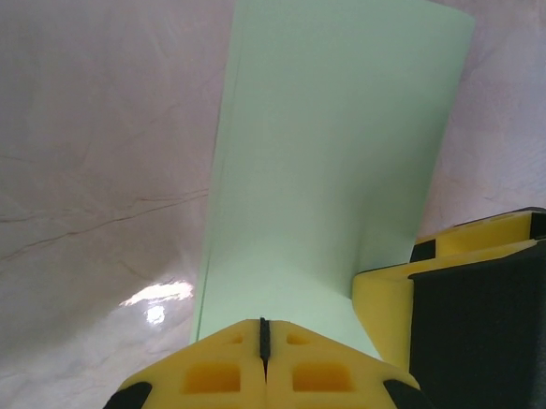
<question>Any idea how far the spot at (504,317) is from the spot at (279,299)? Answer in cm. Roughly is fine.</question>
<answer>7</answer>
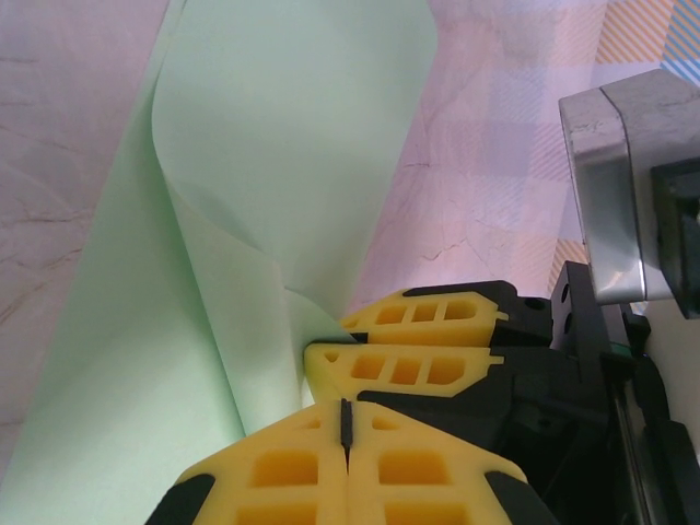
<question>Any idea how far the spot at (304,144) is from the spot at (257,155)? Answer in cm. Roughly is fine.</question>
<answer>2</answer>
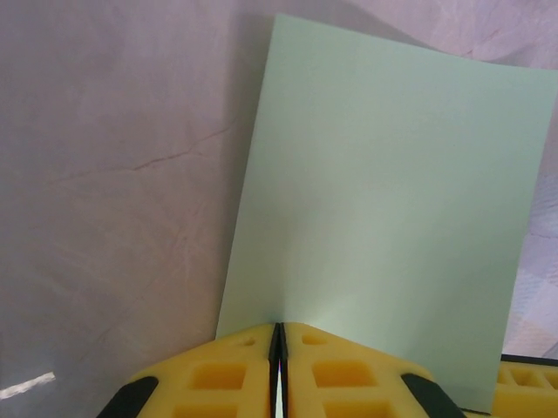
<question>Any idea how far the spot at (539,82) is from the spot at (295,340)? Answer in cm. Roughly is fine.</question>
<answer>9</answer>
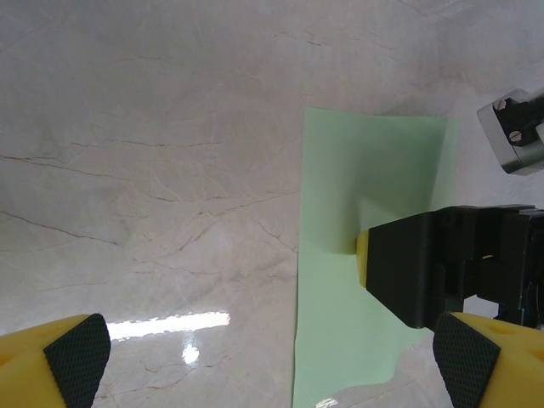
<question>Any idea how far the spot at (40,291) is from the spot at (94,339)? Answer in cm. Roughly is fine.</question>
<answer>5</answer>
